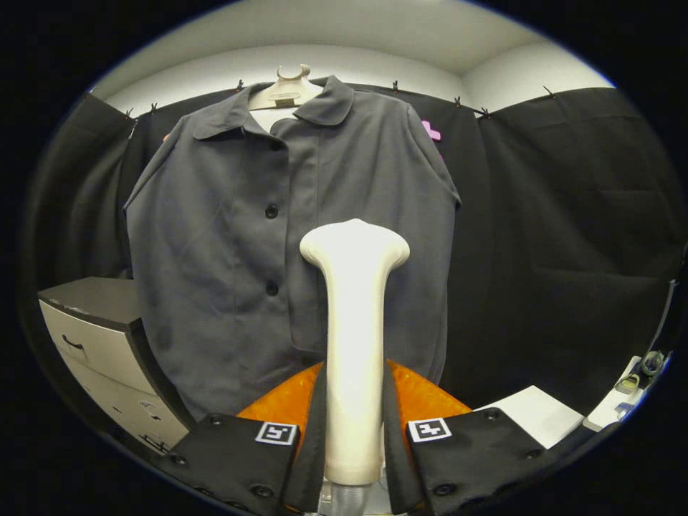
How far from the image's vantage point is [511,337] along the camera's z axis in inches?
32.37

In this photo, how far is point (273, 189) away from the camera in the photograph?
25.2cm

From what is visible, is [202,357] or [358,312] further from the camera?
[202,357]

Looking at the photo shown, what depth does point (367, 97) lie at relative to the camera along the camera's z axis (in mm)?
288

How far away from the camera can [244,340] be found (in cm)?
24.1

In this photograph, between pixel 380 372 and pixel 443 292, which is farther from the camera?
pixel 443 292

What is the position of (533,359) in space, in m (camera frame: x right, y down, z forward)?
(0.849, 0.513, 0.693)

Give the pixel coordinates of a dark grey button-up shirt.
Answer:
(226,236)

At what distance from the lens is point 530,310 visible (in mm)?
760

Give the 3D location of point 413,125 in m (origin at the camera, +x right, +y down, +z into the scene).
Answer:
(0.097, -0.221, 0.278)

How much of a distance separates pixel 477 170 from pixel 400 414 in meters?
1.249

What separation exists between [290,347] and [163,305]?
0.174m

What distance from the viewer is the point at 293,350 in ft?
0.807

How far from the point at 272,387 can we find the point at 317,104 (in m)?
0.434

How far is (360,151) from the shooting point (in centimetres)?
27.2

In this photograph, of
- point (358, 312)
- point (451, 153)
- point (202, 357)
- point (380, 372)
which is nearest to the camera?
point (380, 372)

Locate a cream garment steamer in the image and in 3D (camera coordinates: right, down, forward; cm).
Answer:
[355,316], at (0.7, 4.0, 13.6)

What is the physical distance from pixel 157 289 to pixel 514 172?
1332 millimetres

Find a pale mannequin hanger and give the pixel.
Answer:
(287, 89)

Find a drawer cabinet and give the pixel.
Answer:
(104,345)

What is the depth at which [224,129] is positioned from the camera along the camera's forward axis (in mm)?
236
